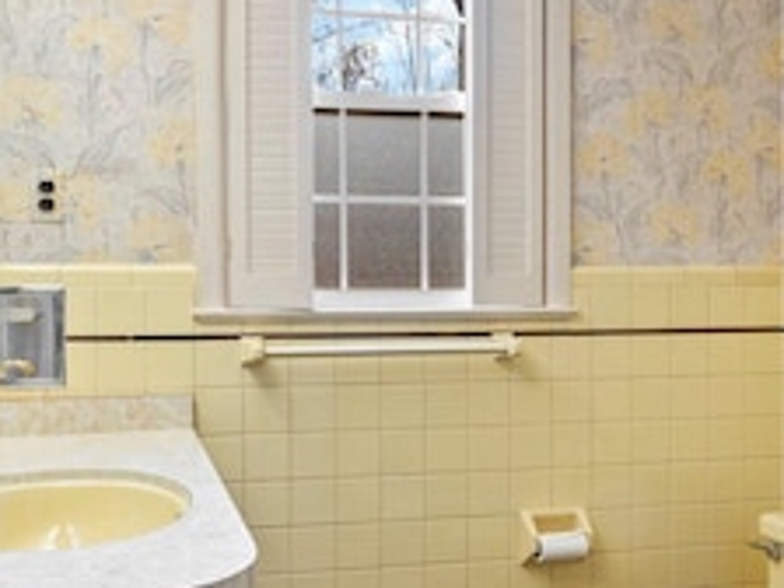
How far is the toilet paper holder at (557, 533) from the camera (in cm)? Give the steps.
Edges: (525, 534), (593, 534)
Real span ~ 16.6 cm
Apparent span = 593 - 525 = 68 px
Focal length ~ 920 px
Distance = focal length * real span / apparent span = 920 * 16.6 / 68 = 224.6 cm
